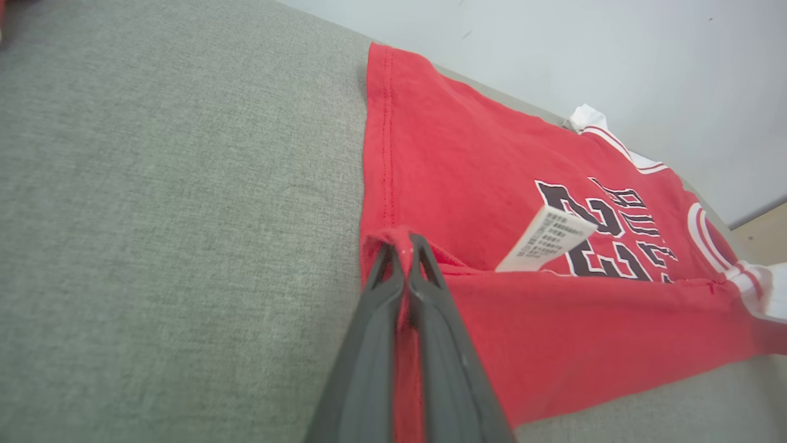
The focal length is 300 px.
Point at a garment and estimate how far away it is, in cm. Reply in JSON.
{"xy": [591, 333], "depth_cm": 16.3}
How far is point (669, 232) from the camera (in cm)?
29.0
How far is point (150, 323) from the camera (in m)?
0.097
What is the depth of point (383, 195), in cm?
16.2
